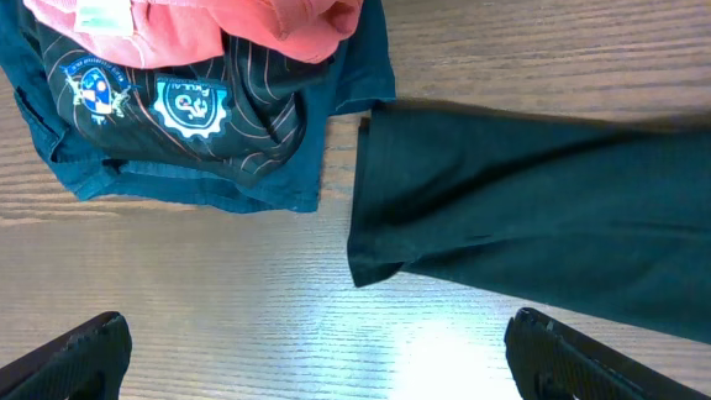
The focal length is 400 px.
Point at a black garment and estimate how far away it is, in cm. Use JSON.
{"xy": [547, 212], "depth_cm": 29.6}
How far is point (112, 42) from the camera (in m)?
0.219
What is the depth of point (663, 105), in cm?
28.2
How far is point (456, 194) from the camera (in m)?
0.308
